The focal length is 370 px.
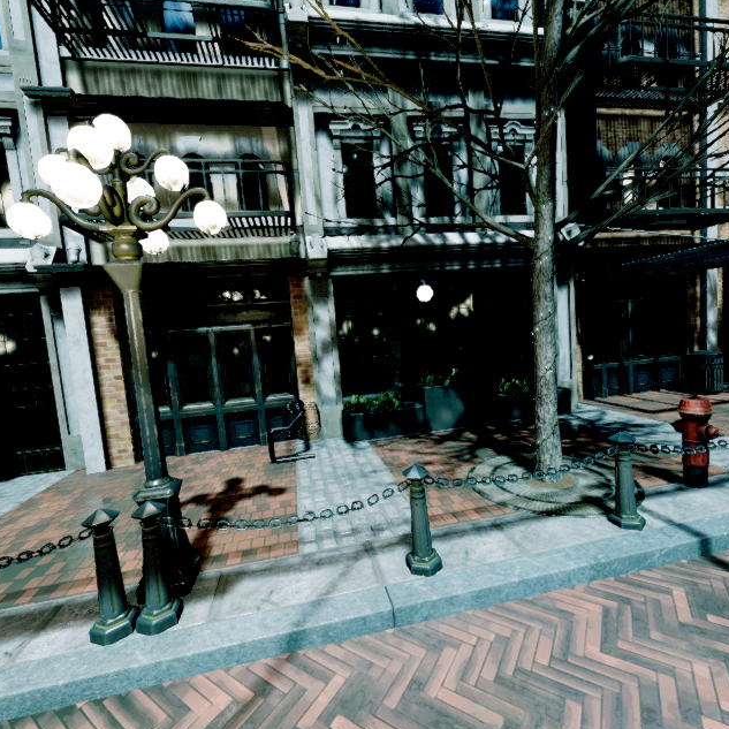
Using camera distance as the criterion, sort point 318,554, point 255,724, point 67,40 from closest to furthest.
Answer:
point 255,724, point 318,554, point 67,40

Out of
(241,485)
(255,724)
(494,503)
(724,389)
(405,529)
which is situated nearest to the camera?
(255,724)

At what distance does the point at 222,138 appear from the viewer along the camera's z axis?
263 inches

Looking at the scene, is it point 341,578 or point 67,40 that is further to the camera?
point 67,40

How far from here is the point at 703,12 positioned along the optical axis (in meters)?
8.25

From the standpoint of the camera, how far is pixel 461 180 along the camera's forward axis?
24.3 feet

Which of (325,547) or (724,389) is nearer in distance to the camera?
(325,547)

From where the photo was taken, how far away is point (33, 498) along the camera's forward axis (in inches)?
208

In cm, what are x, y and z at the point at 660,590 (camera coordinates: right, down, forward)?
(222, 169, 278)

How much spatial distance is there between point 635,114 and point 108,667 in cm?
1216

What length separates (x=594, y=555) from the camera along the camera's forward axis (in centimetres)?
299

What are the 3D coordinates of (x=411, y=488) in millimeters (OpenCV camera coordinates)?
(371, 984, 2921)

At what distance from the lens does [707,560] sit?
3.06 meters

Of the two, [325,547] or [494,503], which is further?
[494,503]

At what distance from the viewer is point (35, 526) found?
4393mm

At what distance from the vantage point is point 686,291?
8781mm

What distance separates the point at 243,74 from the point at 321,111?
5.21 ft

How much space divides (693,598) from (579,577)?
2.40ft

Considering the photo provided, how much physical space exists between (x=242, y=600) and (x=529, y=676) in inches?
78.9

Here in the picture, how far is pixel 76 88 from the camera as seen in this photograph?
244 inches

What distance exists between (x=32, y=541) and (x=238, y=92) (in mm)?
7500

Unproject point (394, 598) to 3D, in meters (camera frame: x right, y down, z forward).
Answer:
(0.22, 1.70, 2.69)

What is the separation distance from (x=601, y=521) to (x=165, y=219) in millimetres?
4649
